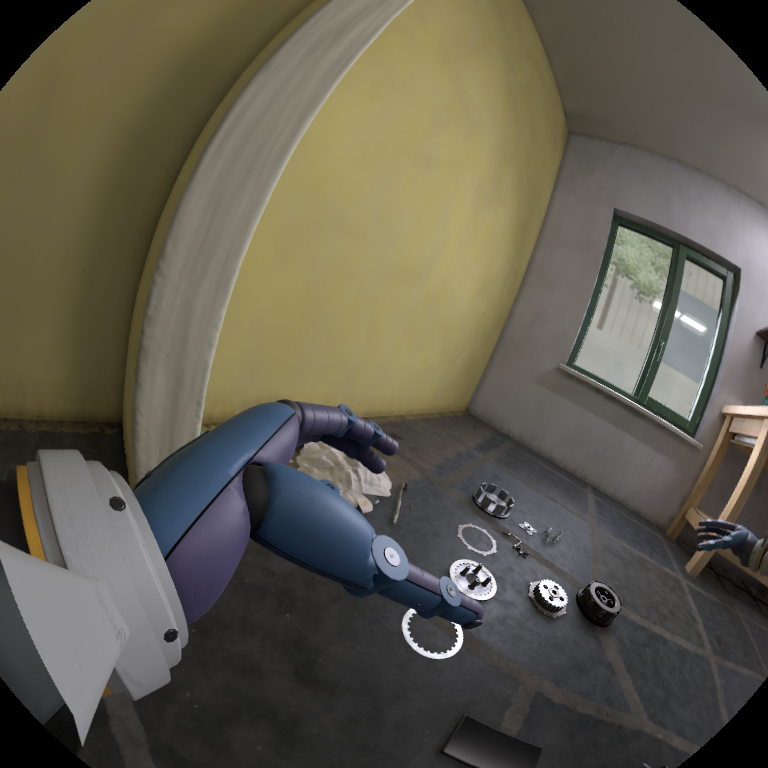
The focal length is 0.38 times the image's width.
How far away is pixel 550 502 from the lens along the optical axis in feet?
3.25

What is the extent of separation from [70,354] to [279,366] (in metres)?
0.53

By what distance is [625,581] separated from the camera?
54.6cm

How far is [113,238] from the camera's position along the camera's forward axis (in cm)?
30.9

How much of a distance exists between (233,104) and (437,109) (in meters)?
0.82

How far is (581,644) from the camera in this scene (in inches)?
12.64

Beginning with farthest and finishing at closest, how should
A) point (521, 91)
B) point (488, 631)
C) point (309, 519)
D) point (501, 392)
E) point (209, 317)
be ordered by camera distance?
1. point (501, 392)
2. point (521, 91)
3. point (488, 631)
4. point (209, 317)
5. point (309, 519)

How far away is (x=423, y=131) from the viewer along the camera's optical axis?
66.4 cm

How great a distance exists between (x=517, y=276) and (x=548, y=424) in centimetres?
99.0

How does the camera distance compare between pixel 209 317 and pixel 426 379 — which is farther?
pixel 426 379

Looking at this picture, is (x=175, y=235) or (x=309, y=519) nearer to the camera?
(x=309, y=519)

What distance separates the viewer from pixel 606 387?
1.40m

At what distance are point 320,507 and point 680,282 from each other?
2359 mm

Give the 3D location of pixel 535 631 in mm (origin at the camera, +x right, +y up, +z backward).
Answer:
(291, -475, -360)

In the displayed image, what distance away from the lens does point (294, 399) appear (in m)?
0.83

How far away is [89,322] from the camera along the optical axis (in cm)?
33.4

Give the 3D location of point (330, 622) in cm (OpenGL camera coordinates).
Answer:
(-7.5, -33.4, -30.7)

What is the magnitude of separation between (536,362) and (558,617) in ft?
5.26

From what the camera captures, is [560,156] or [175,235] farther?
[560,156]

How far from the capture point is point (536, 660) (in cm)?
29.1

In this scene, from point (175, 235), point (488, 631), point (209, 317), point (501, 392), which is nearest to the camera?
point (175, 235)

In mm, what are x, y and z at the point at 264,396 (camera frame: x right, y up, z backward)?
(-323, -34, -741)

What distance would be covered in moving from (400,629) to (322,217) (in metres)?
0.84
